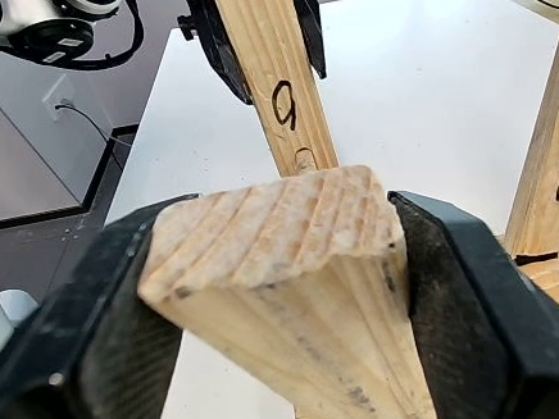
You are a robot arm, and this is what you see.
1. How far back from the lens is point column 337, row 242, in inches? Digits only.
2.7
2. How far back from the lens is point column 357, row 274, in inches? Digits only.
2.7
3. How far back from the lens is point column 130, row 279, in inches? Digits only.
2.5
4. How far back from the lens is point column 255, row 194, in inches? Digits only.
3.3
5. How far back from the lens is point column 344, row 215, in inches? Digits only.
2.9
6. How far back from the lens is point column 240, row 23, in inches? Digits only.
7.7
